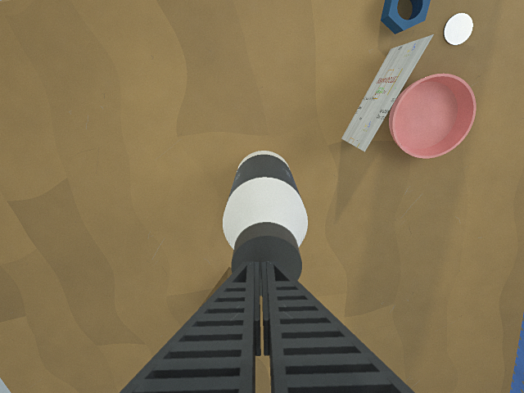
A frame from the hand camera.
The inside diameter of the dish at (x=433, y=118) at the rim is 58 millimetres.
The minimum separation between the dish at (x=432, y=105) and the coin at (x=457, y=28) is 24 millimetres.
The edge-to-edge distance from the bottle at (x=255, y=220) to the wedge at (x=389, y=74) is 49 millimetres.
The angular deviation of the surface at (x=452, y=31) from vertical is 90°.
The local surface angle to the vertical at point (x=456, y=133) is 13°.
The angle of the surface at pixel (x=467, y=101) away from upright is 11°.
